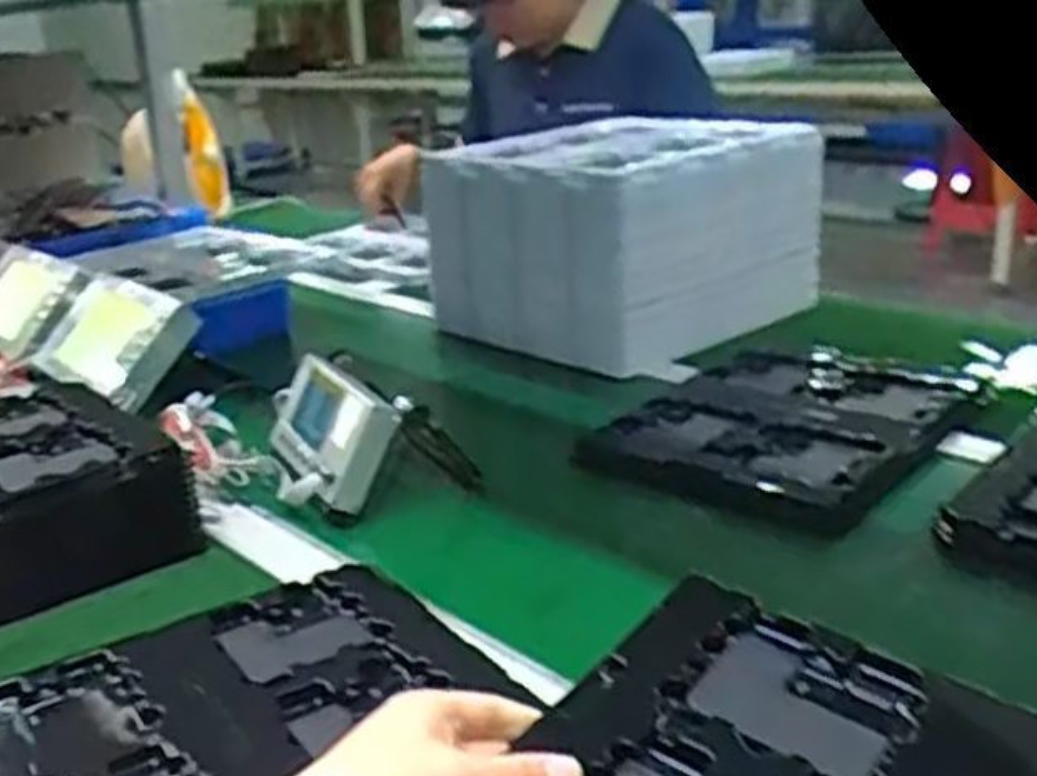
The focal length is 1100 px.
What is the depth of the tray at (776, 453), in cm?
89.9
